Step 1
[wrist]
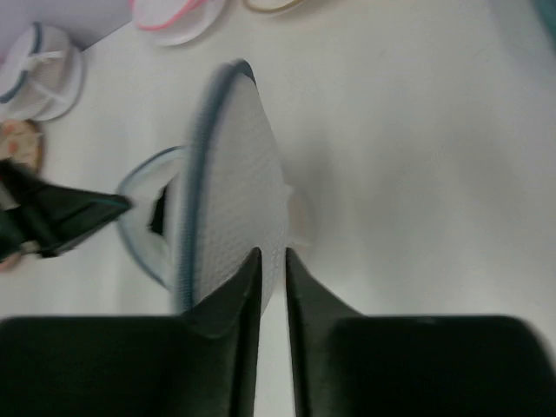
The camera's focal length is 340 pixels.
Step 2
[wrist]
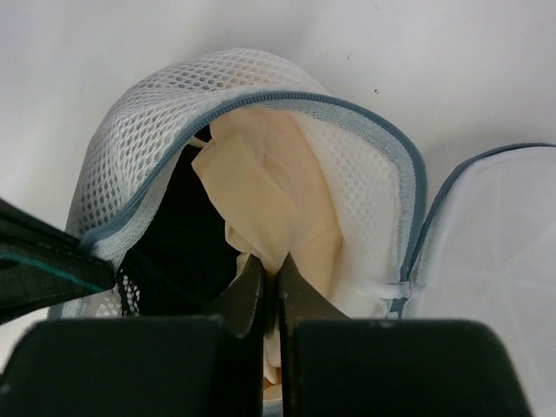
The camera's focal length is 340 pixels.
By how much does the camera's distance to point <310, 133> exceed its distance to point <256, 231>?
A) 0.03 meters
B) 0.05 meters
A
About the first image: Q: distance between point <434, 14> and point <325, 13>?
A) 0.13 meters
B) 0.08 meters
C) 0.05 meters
A
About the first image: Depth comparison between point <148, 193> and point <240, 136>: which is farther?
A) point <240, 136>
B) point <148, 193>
B
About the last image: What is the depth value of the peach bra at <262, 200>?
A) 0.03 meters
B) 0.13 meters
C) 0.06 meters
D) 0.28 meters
B
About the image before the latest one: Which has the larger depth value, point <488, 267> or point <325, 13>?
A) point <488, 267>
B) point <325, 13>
B
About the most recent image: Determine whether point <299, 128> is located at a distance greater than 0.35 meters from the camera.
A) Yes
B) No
B
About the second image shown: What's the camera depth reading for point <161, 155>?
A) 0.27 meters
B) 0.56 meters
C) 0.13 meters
C
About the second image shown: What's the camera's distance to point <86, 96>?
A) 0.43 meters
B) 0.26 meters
B
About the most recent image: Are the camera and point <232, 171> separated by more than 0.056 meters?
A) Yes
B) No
A
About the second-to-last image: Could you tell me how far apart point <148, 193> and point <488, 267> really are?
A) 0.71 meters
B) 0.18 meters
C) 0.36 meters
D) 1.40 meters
C
